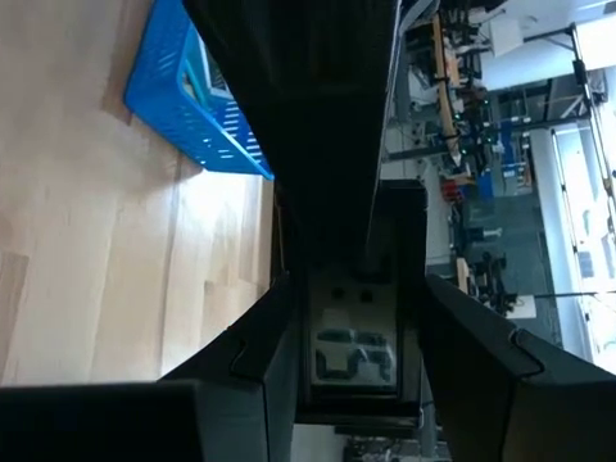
From where this photo was taken, how far away is pixel (x=57, y=353)? Use inches.
Roughly 8.5 inches
Please tell me whether pixel (x=587, y=226) or pixel (x=565, y=376) is farther from the camera.
Pixel (x=587, y=226)
Pixel (x=440, y=95) vs pixel (x=186, y=163), which is nearer the lens?
Pixel (x=186, y=163)
Is it the case that pixel (x=544, y=68) is closer to the camera than pixel (x=221, y=235)?
No
Q: distance between pixel (x=186, y=163) and pixel (x=544, y=68)? Use inches.
Roughly 172.9 inches
